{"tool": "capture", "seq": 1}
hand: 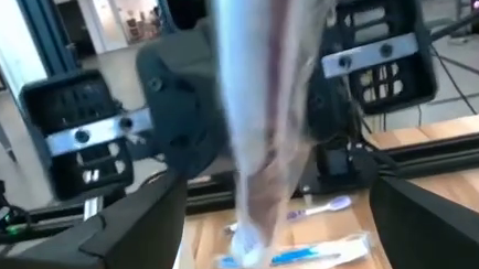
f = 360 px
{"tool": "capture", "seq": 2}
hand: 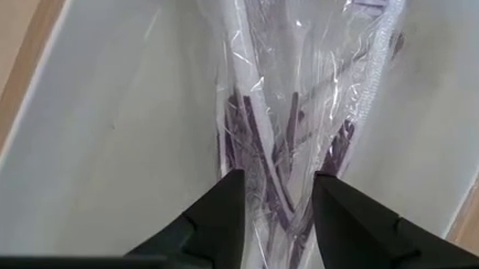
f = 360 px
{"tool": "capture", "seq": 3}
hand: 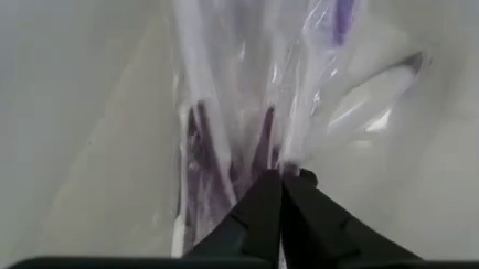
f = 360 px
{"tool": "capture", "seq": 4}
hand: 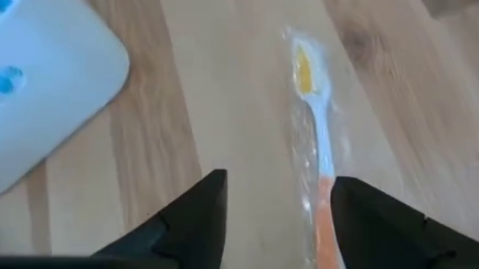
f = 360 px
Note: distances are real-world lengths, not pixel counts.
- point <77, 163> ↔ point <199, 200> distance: 144 mm.
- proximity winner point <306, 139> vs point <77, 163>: Point <306, 139>.
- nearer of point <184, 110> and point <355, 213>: Point <355, 213>.
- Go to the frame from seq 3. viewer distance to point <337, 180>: 150 mm.
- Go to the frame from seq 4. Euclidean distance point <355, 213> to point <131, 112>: 150 mm.
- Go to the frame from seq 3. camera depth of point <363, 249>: 60 mm.
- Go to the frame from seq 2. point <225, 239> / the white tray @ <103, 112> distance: 111 mm.
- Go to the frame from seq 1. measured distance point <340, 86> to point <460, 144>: 509 mm.
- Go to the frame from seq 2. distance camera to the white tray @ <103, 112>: 160 mm.
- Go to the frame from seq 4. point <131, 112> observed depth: 202 mm.
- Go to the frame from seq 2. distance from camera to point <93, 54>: 156 mm.
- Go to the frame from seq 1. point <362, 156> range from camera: 563 mm.
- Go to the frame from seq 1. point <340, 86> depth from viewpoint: 163 mm.
